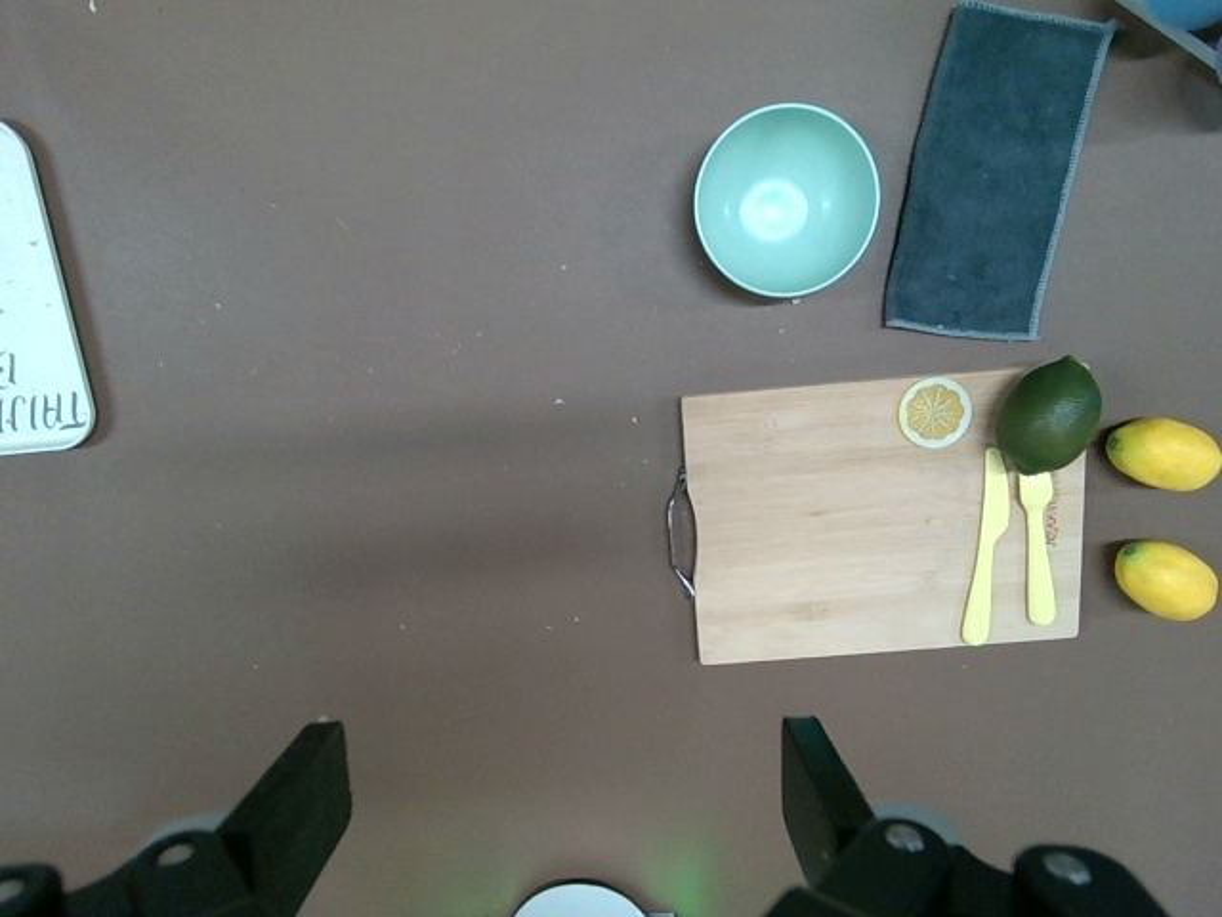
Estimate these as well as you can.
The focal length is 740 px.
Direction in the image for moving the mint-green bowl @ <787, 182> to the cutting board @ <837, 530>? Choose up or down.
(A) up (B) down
B
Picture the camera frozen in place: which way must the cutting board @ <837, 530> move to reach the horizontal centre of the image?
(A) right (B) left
B
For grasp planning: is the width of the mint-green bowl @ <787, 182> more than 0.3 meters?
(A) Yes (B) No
B
